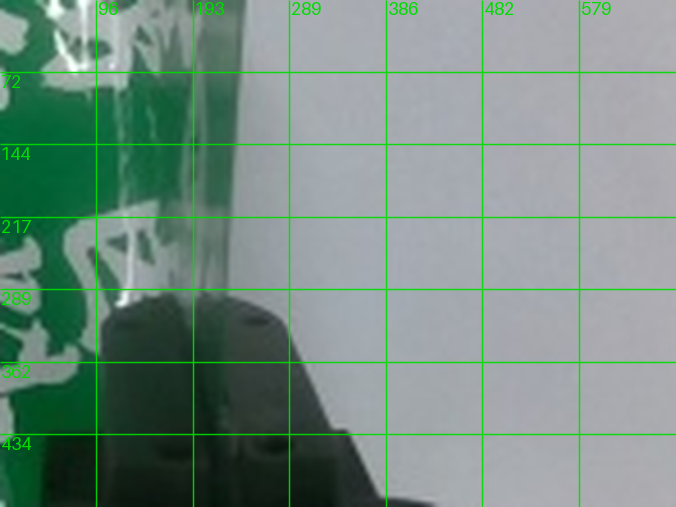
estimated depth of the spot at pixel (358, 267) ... 6.9 inches
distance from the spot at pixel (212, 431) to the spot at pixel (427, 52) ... 4.1 inches
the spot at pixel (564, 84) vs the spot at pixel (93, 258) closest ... The spot at pixel (93, 258)
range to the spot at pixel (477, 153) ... 7.1 inches
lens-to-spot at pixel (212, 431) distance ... 3.5 inches
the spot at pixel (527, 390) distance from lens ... 7.1 inches
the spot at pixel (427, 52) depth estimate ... 7.0 inches
